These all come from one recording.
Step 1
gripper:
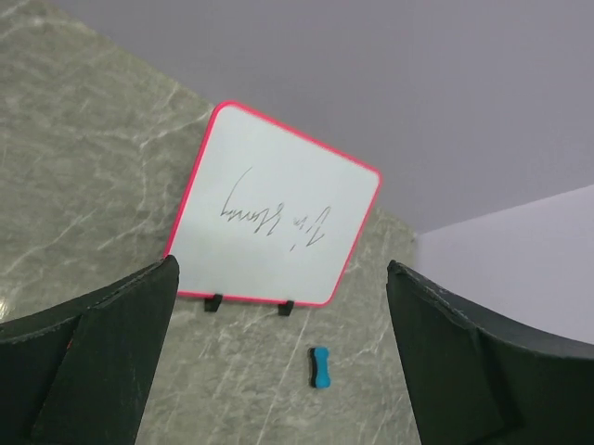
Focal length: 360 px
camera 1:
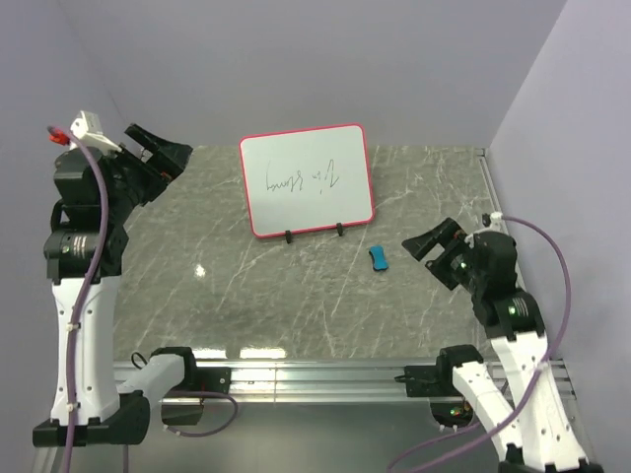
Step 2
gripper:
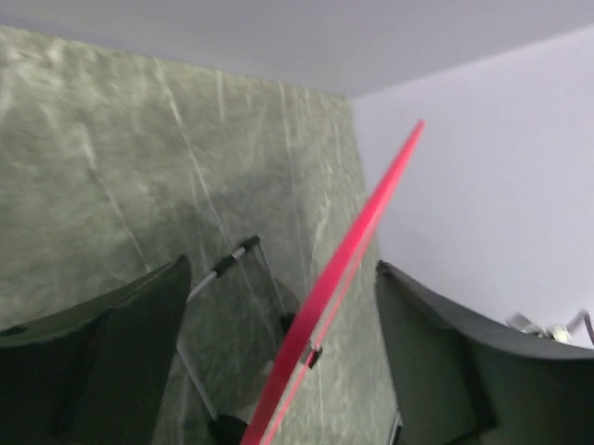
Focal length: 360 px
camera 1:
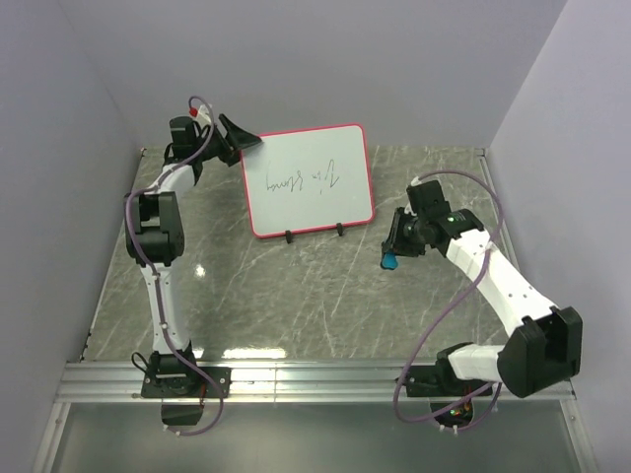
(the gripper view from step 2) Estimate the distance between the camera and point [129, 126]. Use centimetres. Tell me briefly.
Looking through the camera, point [129, 126] is about 28.2 centimetres away.
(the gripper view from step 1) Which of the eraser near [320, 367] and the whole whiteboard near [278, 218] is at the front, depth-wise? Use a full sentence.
In the comparison between the eraser near [320, 367] and the whole whiteboard near [278, 218], the closer to the camera is the whole whiteboard.
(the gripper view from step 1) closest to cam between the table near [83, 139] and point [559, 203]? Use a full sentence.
For the table near [83, 139] versus point [559, 203], closer to the camera is the table near [83, 139].
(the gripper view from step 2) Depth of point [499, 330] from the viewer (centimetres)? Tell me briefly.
From the lens, point [499, 330] is about 8.3 centimetres away.
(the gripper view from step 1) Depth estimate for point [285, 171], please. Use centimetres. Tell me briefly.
Point [285, 171] appears at a camera distance of 55.1 centimetres.
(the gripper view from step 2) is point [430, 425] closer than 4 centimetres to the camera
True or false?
false
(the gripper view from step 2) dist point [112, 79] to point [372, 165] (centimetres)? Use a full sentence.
The real-world distance between point [112, 79] and point [372, 165] is approximately 69.2 centimetres.
